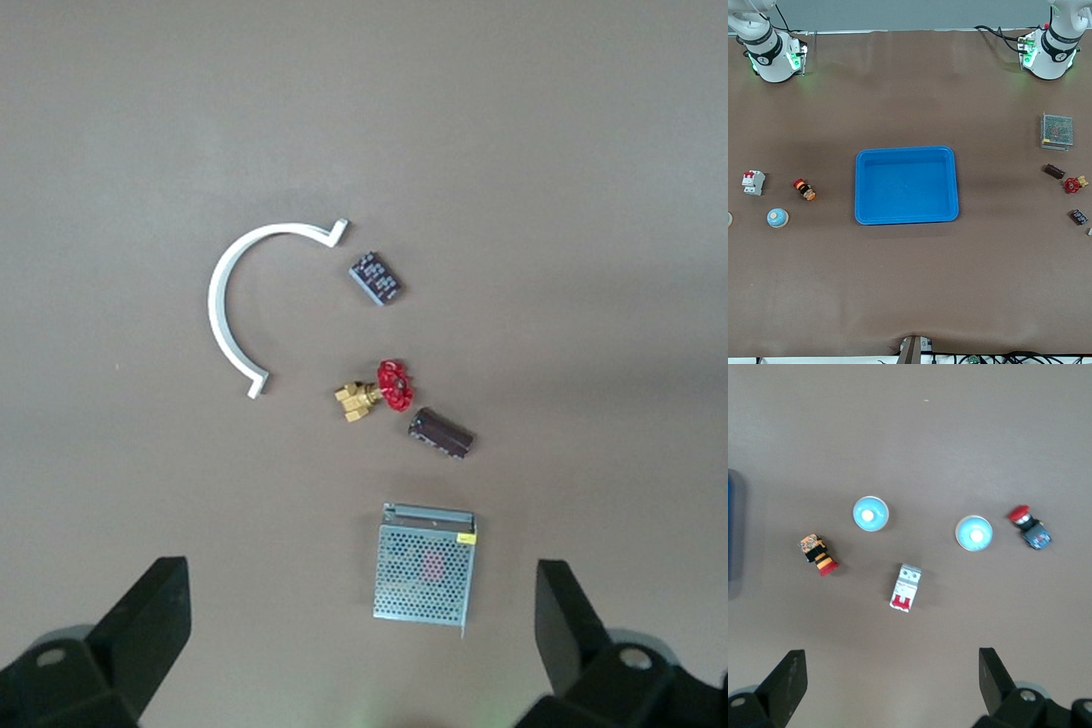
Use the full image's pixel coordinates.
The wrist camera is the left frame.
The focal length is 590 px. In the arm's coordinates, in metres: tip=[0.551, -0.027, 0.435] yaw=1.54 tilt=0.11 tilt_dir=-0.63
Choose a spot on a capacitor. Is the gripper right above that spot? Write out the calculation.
Capacitor: pixel (440, 433)
Where the gripper would land: (417, 352)
Offset right in the image ~ 0.023 m
Offset up in the image ~ -0.081 m
Image right, in the arm's axes = (cos(yaw), sin(yaw)) = (cos(1.54), sin(1.54)) = (0.031, 1.000)
Image up, in the arm's axes = (-sin(yaw), cos(yaw)) = (-1.000, 0.031)
Move = offset right * image right + offset up * image up = 0.023 * (0.031, 1.000) + (-0.081) * (-1.000, 0.031) = (0.082, 0.020) m
New position = tip + move = (0.551, -0.027) + (0.082, 0.020) = (0.633, -0.007) m
Length of the move = sqrt(0.082**2 + 0.020**2) = 0.084 m
Lined up (within 0.02 m)? 0.084 >= 0.02, so no
